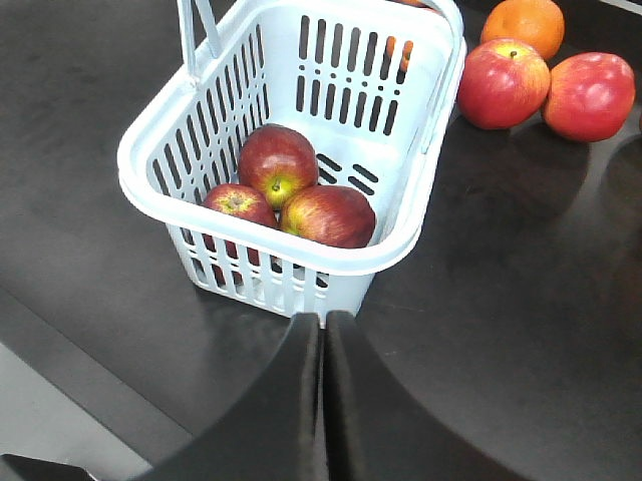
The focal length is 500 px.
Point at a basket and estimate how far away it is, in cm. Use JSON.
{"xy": [317, 69], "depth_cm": 48.4}
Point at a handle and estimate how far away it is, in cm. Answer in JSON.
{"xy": [186, 15], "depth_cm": 31.3}
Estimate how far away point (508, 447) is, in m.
0.355
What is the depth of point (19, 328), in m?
0.368
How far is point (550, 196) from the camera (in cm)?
50.5
